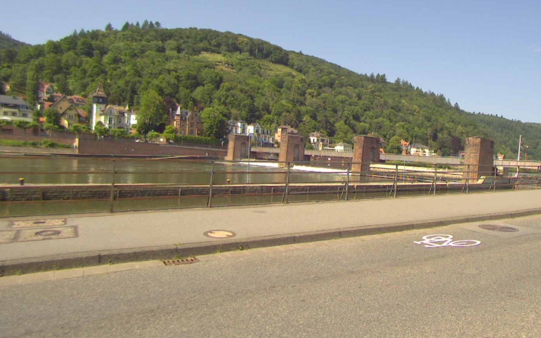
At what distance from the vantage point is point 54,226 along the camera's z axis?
669 centimetres

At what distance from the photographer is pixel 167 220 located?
7442mm

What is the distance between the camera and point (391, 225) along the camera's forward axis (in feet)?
26.1

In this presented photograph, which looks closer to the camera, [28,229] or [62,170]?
[28,229]

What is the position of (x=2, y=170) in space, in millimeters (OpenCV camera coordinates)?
(-4616, 9, 7298)

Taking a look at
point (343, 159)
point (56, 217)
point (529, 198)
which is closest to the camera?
point (56, 217)

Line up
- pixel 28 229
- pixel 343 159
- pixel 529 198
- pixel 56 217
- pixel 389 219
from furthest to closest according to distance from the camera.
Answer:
pixel 529 198, pixel 343 159, pixel 389 219, pixel 56 217, pixel 28 229

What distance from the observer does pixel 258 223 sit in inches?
300

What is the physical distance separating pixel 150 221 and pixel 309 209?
338cm

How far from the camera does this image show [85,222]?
6956 mm

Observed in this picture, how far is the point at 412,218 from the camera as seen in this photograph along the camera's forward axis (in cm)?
838

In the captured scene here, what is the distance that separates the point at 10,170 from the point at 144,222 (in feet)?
8.13

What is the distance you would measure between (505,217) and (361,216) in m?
4.34

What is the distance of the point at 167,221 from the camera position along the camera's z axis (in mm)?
7354

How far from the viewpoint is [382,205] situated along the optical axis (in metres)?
9.78

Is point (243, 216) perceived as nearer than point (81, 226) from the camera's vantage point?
No

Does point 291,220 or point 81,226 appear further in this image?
point 291,220

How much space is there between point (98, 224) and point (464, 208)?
8640 mm

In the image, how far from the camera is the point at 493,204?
34.9 ft

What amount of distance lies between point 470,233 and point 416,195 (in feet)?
13.7

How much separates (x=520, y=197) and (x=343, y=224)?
28.4ft

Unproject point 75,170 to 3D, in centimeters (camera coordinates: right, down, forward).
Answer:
(-362, 2, 774)

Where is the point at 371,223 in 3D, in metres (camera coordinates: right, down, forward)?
(2.11, 1.08, 7.88)
